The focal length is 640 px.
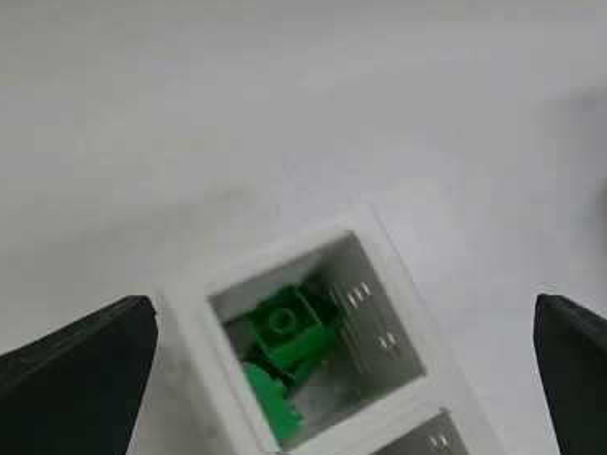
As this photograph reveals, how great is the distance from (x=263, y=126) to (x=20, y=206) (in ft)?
0.537

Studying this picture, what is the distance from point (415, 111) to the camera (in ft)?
1.592

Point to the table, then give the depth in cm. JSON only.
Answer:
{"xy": [167, 83], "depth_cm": 45.3}

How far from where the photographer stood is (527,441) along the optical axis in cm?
41.5

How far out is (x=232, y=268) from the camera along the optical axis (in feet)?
0.929

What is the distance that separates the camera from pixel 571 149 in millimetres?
503

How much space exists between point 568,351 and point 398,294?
175mm

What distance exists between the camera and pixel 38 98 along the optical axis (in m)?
0.433

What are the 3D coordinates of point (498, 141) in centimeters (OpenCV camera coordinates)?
(15.4, -6.8, 49.1)

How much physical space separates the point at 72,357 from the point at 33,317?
29.8 cm

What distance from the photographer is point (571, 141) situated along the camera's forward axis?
1.658 ft

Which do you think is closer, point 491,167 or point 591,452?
point 591,452

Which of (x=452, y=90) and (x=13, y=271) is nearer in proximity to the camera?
(x=13, y=271)

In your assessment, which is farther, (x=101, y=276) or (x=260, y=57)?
(x=260, y=57)

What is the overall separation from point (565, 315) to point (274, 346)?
0.234 meters

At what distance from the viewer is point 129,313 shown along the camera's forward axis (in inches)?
5.55

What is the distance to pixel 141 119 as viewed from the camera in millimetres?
441

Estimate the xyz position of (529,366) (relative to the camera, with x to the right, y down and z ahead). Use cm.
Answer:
(15.9, 9.7, 43.3)
